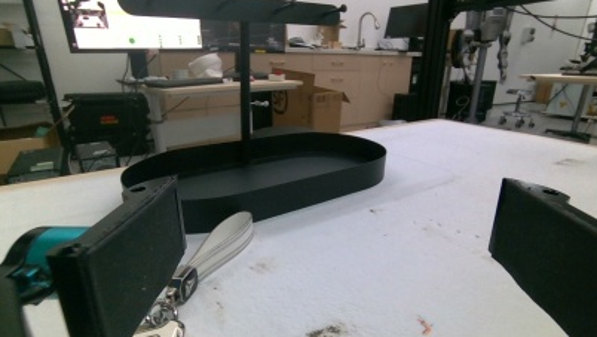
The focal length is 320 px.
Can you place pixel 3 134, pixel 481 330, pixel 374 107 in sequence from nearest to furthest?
pixel 481 330 < pixel 3 134 < pixel 374 107

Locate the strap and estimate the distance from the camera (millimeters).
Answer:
[223, 242], 235 millimeters

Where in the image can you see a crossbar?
(227, 6)

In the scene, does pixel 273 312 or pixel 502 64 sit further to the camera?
pixel 502 64

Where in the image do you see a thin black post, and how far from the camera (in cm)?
(244, 89), 38.1 cm

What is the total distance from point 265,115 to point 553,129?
115.45 inches

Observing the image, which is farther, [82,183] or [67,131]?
[67,131]

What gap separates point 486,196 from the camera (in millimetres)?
334

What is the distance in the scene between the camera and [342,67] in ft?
9.27

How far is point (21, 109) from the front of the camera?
2.33 meters

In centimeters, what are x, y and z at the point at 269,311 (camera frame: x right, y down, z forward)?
(-1.6, 8.0, 18.1)

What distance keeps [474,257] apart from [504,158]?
30.1 centimetres

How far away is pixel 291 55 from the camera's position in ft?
8.18

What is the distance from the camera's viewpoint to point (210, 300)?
188 millimetres

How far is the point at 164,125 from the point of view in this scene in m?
1.71

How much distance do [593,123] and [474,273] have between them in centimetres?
428.2

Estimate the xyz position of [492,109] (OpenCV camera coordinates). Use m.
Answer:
(2.431, -0.745, 3.983)

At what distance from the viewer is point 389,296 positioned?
7.55 inches

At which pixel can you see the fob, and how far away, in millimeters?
(162, 328), 166 millimeters

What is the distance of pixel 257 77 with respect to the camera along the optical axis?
1.85 metres

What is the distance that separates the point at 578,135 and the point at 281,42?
9.219ft
